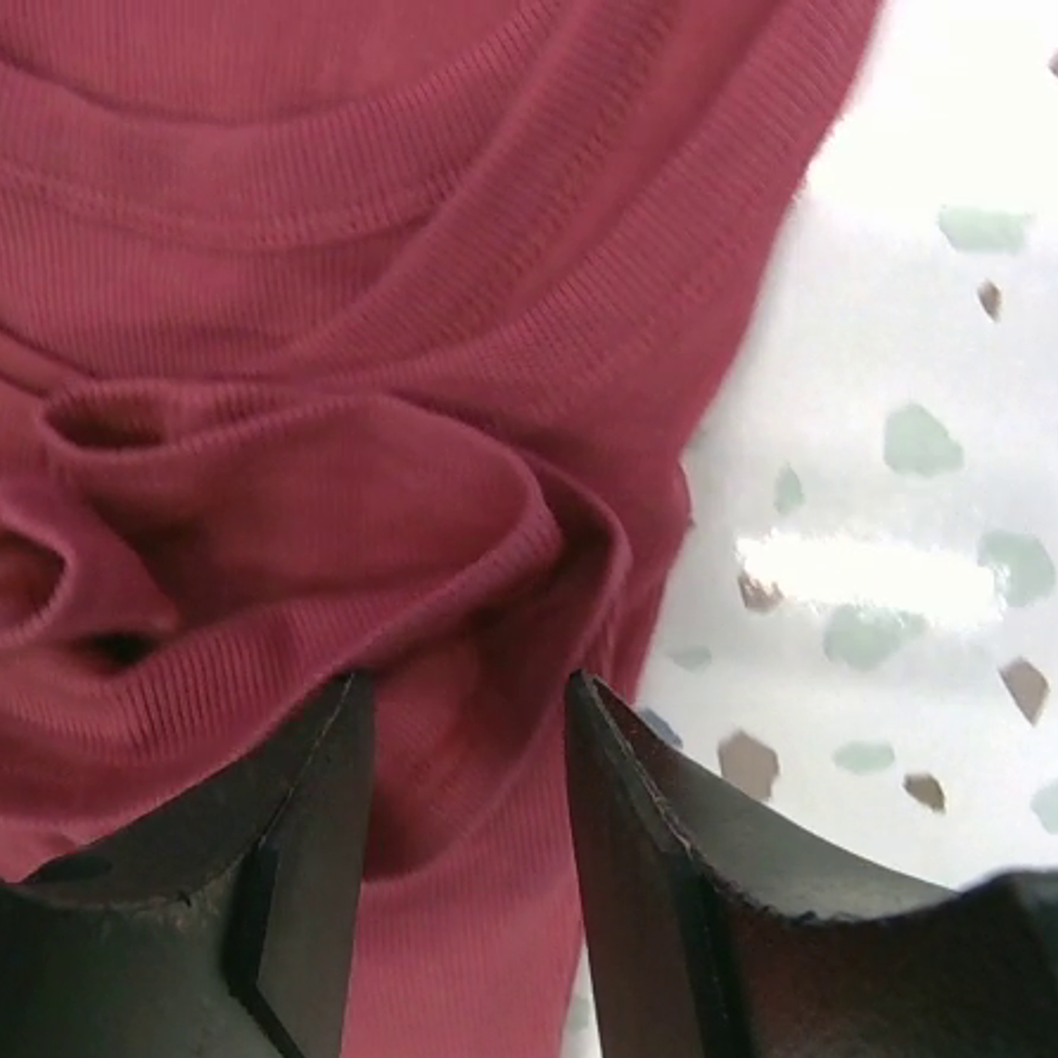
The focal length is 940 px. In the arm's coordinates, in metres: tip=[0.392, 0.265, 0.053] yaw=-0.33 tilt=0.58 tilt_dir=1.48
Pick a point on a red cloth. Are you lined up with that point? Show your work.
Red cloth: pixel (283, 342)
Where the gripper would land: (484, 649)
Error right in the picture: about -0.038 m
Error up in the picture: about 0.052 m
Picture right, in the arm's axes = (cos(yaw), sin(yaw)) = (cos(-0.33), sin(-0.33)) = (0.946, -0.324)
Picture up, in the arm's axes = (-sin(yaw), cos(yaw)) = (0.324, 0.946)
Move = error right * picture right + error up * picture up = -0.038 * (0.946, -0.324) + 0.052 * (0.324, 0.946) = (-0.019, 0.062) m
Goal = tip + move = (0.392, 0.265) + (-0.019, 0.062) = (0.373, 0.327) m
Length of the move = sqrt((-0.019)^2 + 0.062^2) = 0.065 m
Lined up (within 0.02 m)? 0.065 >= 0.02, so no
